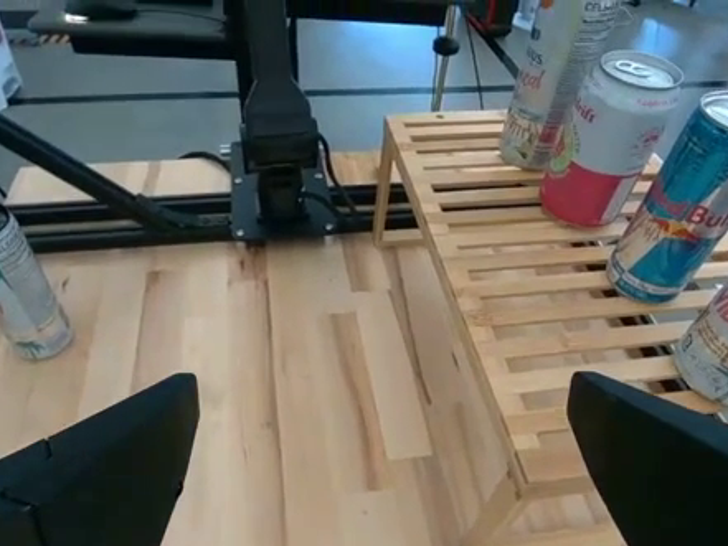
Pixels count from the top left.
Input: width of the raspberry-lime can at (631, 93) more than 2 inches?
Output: yes
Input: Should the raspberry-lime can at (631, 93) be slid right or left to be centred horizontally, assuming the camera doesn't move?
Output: left
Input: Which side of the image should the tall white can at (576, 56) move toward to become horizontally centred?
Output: left
